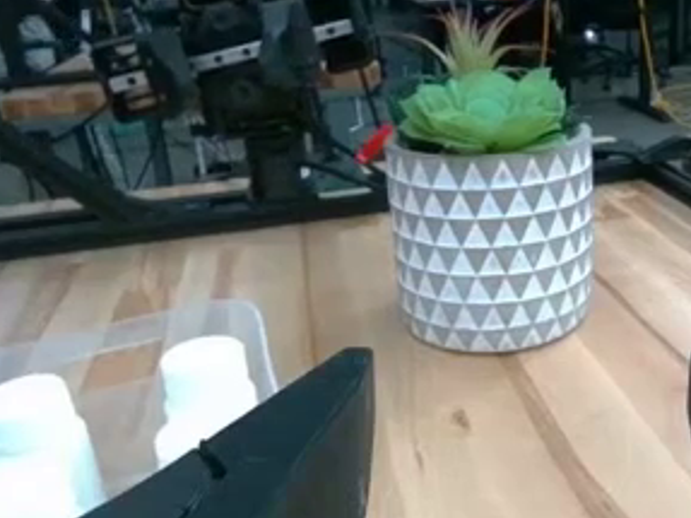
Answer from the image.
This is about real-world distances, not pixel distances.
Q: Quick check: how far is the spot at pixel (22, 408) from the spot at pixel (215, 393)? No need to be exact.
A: About 3 inches.
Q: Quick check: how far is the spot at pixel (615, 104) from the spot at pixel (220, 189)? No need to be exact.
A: About 164 inches.
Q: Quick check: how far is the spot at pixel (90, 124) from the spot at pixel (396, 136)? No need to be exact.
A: About 50 inches.
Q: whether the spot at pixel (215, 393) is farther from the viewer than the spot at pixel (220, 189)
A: no
